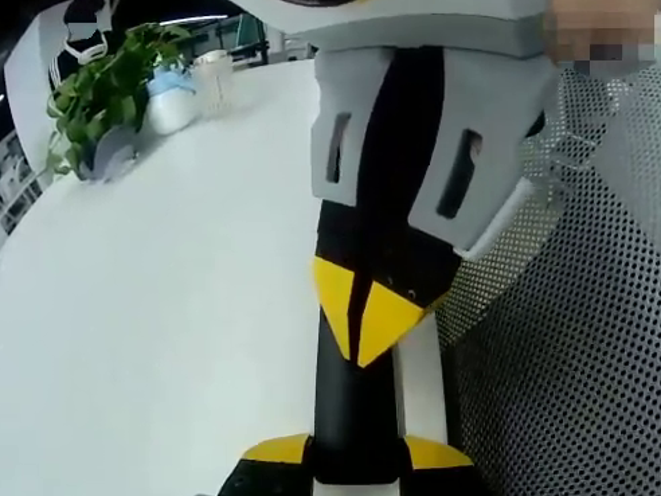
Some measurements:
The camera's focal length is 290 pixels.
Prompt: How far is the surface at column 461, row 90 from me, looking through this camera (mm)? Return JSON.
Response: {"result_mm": 68}

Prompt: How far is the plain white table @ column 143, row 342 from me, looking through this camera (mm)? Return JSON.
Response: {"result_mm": 160}

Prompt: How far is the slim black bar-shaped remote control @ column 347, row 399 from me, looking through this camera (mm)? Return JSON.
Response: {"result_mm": 120}

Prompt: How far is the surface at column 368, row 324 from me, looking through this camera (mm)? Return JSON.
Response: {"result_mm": 113}

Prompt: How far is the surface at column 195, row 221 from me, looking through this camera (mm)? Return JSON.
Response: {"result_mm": 247}

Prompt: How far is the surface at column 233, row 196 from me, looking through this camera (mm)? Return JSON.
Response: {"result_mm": 266}

